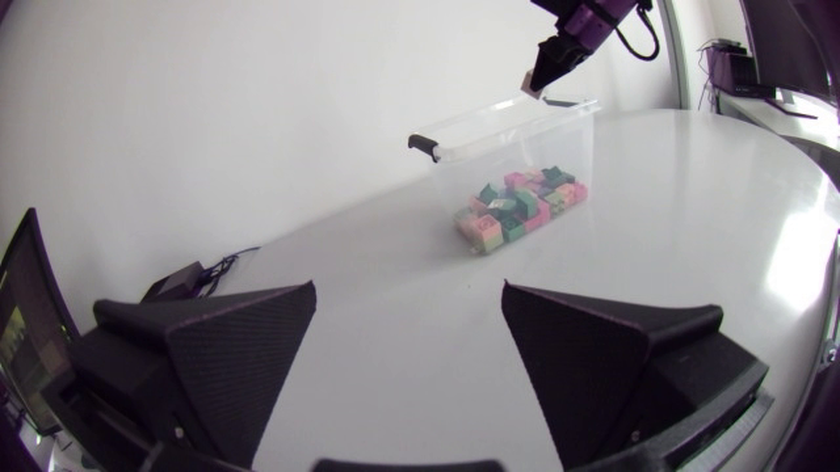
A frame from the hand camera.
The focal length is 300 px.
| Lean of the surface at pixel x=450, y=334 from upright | 90 degrees |
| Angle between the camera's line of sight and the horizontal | 30 degrees |
